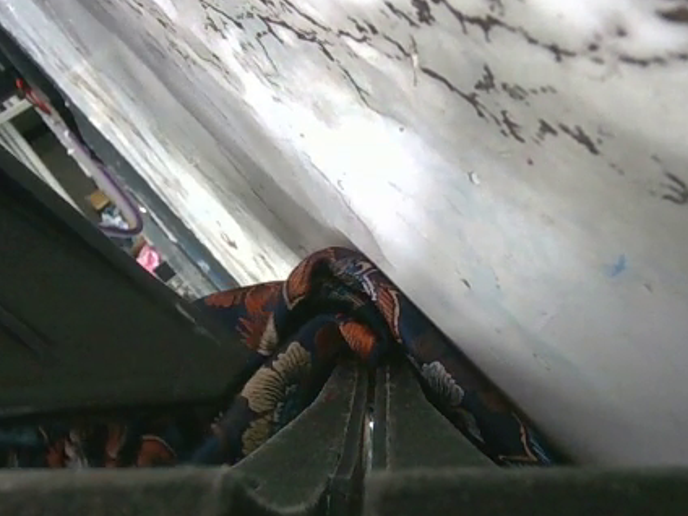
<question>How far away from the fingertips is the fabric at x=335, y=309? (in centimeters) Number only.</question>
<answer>2.2</answer>
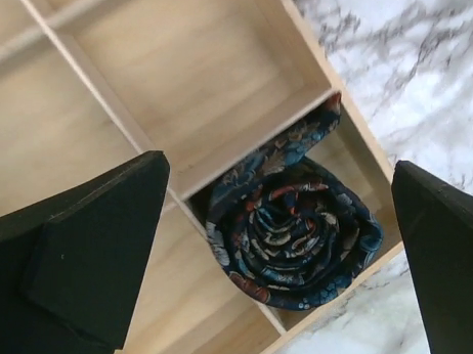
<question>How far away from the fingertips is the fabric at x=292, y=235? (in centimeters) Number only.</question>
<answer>10.8</answer>
